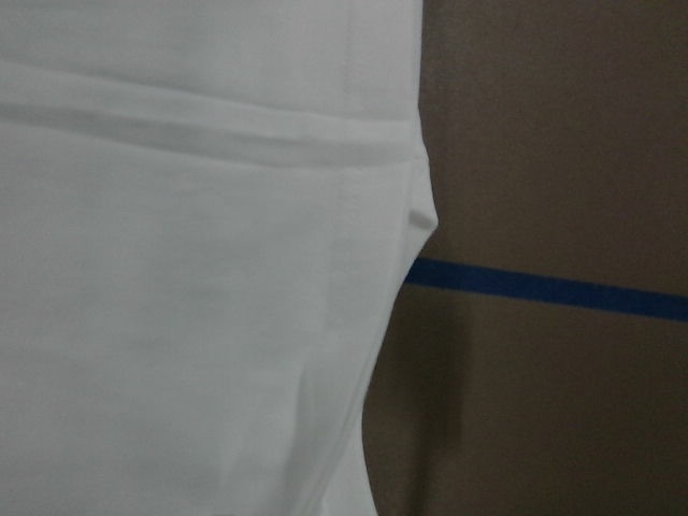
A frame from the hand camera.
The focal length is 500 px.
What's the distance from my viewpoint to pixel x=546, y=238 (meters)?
0.19m.
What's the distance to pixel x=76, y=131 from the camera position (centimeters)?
15cm.
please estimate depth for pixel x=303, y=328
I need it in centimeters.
16cm.
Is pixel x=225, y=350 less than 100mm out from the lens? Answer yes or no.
No.
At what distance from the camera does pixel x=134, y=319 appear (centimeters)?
15cm.
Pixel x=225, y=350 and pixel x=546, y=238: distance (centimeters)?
12cm.
